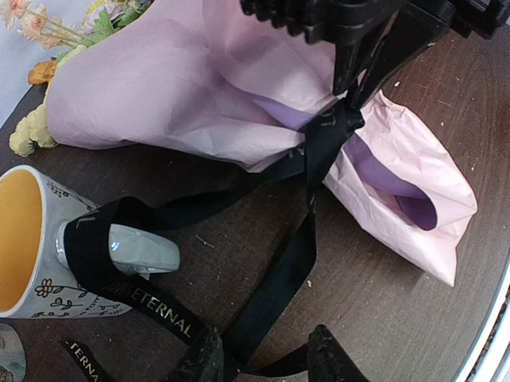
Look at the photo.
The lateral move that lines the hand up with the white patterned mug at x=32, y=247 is 170 millimetres to the left.
